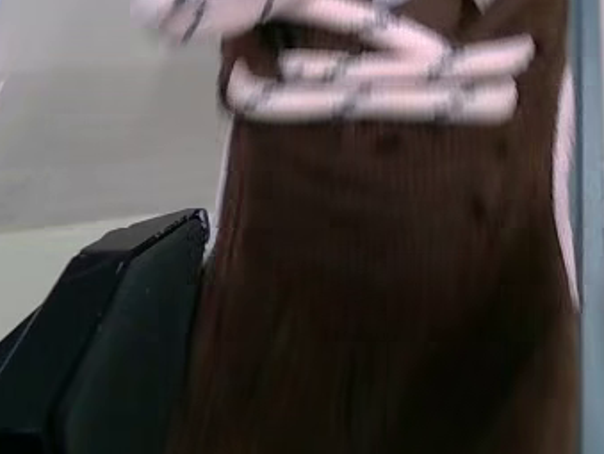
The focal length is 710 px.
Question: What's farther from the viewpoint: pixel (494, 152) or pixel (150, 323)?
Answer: Pixel (494, 152).

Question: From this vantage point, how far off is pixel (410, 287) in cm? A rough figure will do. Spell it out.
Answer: Eleven centimetres.

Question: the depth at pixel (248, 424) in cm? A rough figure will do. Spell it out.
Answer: Eleven centimetres.

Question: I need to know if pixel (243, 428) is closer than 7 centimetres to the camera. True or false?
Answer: False.

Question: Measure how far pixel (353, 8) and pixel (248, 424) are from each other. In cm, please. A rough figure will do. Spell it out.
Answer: Seven centimetres.

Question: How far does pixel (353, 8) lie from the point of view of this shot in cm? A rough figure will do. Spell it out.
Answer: Eleven centimetres.

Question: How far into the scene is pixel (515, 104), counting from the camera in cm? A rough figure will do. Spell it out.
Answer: Eleven centimetres.

